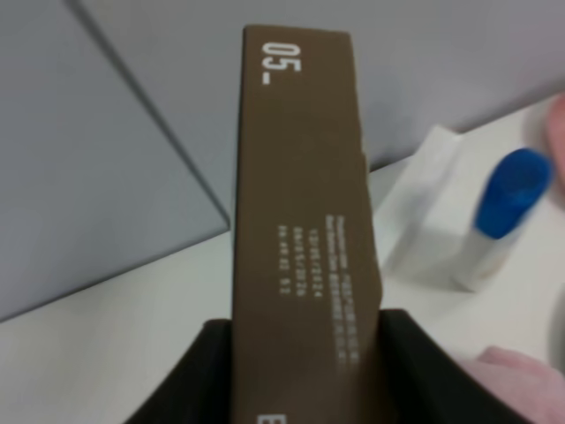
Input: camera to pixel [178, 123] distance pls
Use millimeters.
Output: Looks like 337 millimeters.
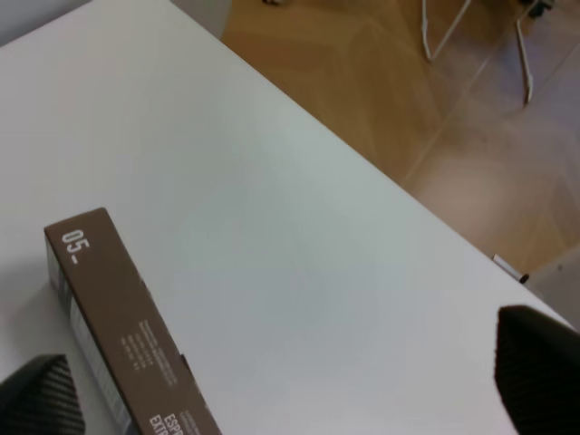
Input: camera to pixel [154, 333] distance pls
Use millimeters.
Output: Looks like 274 millimeters.
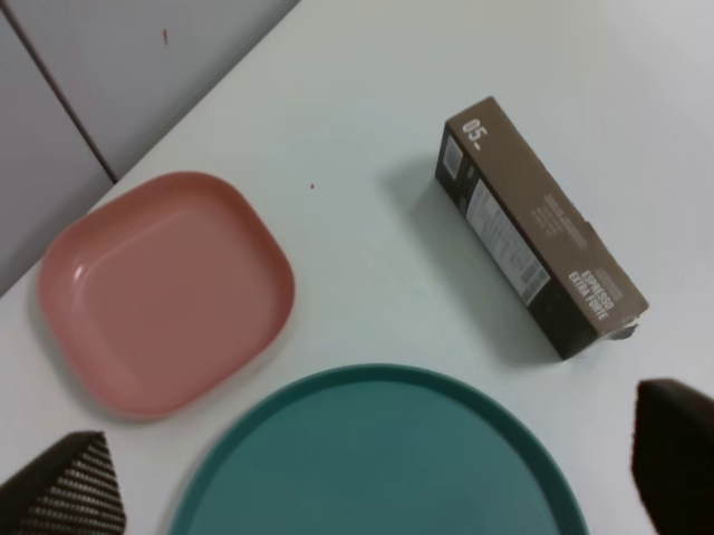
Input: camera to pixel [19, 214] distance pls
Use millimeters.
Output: Looks like 414 millimeters.
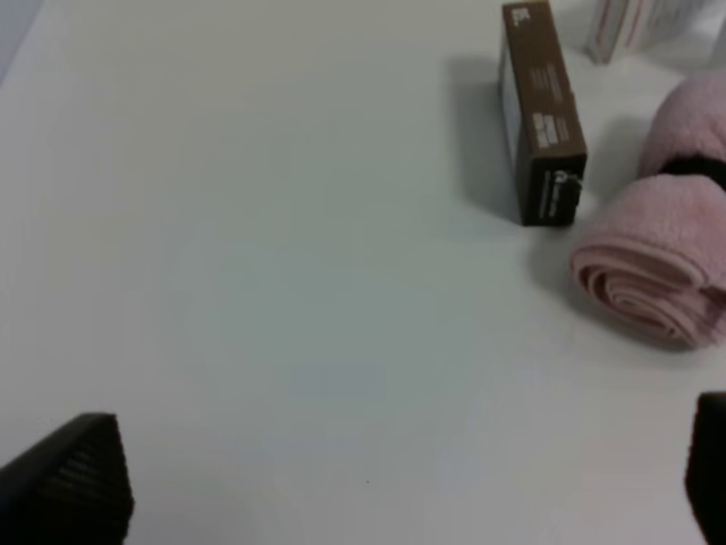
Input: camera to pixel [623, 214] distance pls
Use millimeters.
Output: Looks like 389 millimeters.
